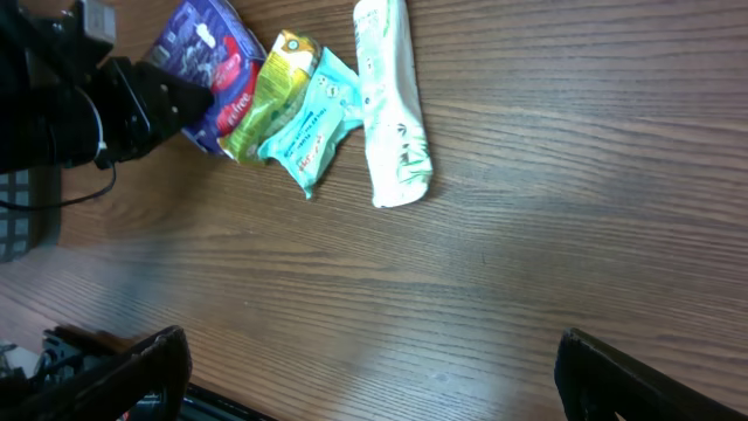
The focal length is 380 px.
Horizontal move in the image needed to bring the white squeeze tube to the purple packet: left.
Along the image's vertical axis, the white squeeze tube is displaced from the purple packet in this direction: down.
